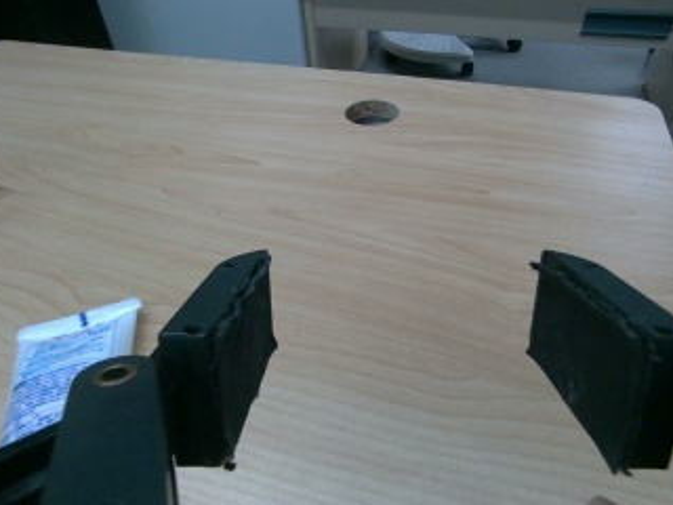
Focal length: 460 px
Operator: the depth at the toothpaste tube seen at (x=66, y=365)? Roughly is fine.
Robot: 21 cm
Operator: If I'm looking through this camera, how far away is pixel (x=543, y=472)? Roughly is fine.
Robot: 18 cm
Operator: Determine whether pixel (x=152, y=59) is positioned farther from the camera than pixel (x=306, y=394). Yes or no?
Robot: yes
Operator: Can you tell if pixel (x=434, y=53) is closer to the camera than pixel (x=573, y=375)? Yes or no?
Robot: no
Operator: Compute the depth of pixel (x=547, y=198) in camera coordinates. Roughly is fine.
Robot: 31 cm
